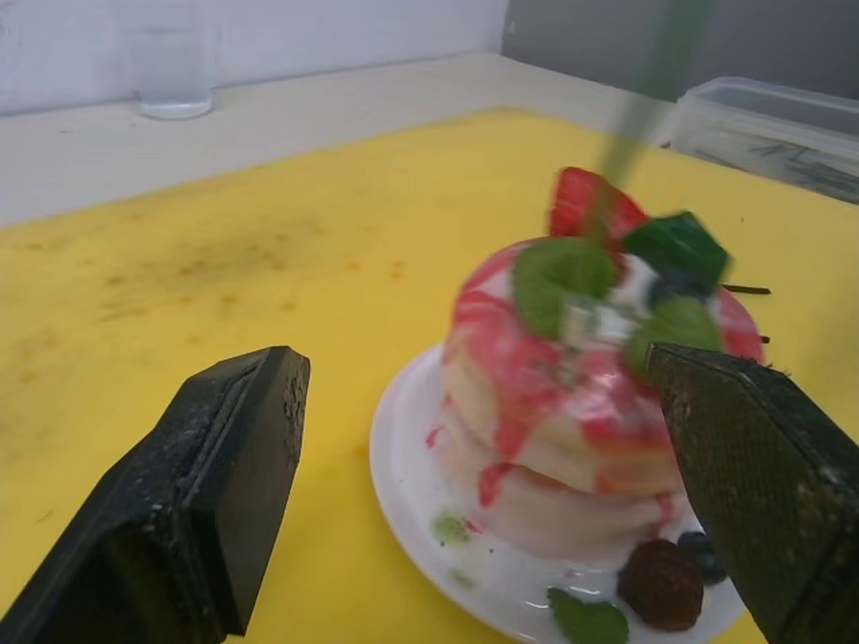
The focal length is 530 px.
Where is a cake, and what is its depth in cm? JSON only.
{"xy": [556, 452], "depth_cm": 11.9}
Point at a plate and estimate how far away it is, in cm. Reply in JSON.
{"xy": [487, 576], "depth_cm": 13.8}
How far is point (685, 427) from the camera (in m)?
0.09
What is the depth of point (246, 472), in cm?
6.6
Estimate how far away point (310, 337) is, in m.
0.23
